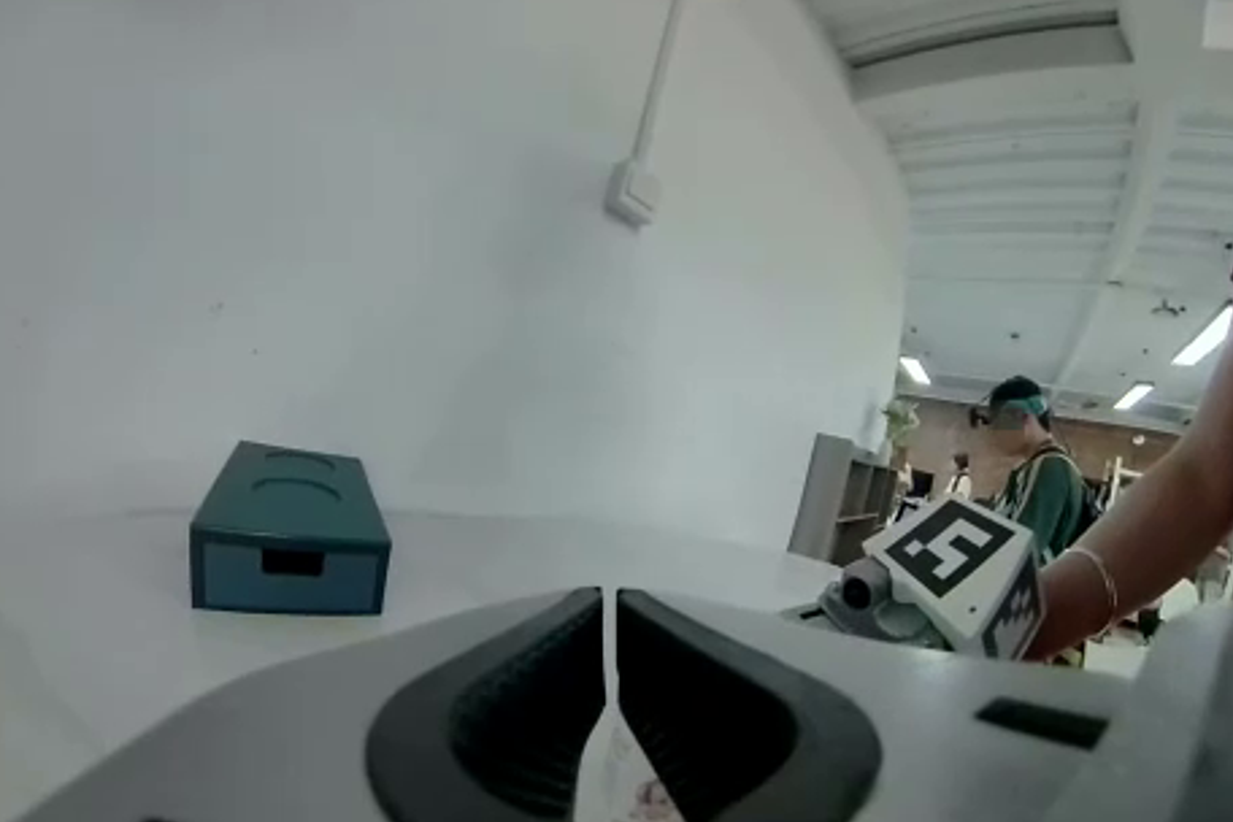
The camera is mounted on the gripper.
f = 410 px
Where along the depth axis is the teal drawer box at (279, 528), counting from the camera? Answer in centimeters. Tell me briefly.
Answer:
Somewhere near 24.9 cm.
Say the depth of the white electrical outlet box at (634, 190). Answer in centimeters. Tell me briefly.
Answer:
Around 64.9 cm.
